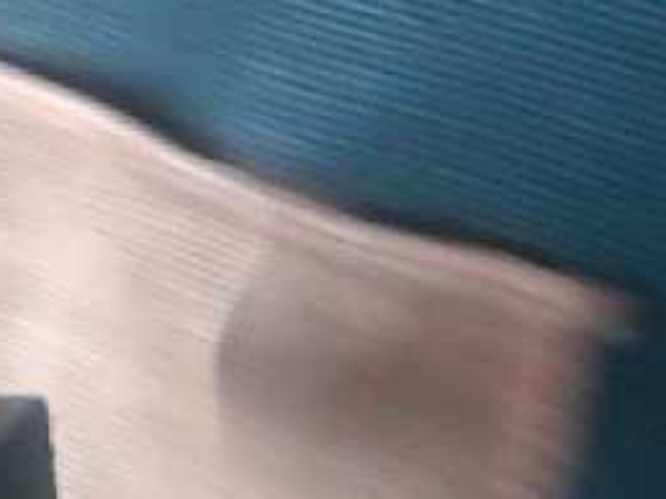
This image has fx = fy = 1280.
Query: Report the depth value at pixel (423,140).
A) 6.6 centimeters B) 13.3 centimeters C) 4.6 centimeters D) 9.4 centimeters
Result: B
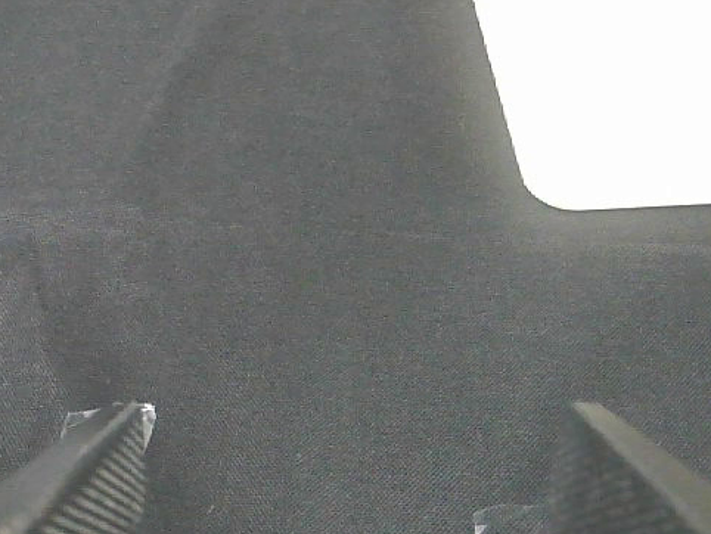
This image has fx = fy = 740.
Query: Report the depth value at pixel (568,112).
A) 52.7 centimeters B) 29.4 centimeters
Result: A
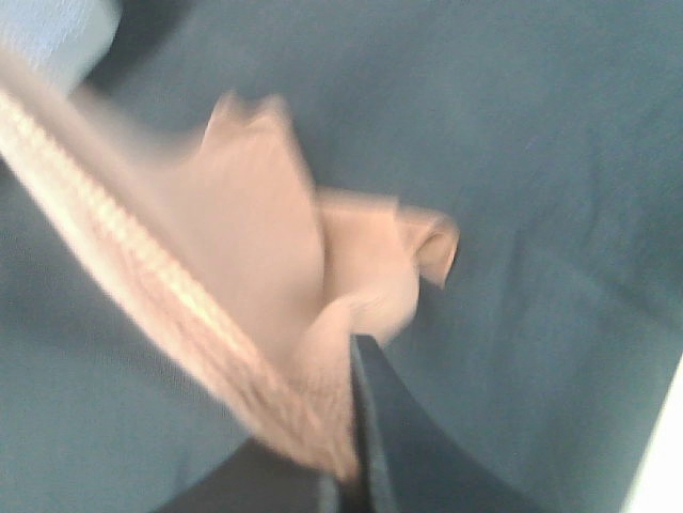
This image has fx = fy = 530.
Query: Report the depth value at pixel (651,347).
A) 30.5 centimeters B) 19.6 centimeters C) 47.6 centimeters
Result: C
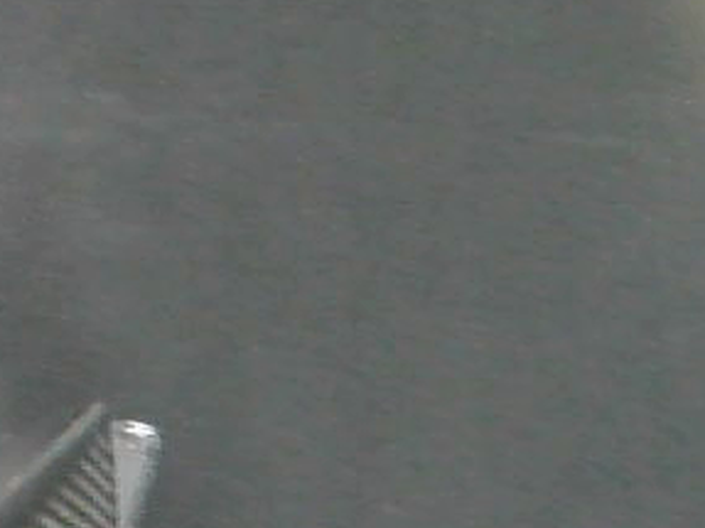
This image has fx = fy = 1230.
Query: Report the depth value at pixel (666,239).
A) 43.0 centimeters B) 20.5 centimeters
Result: A
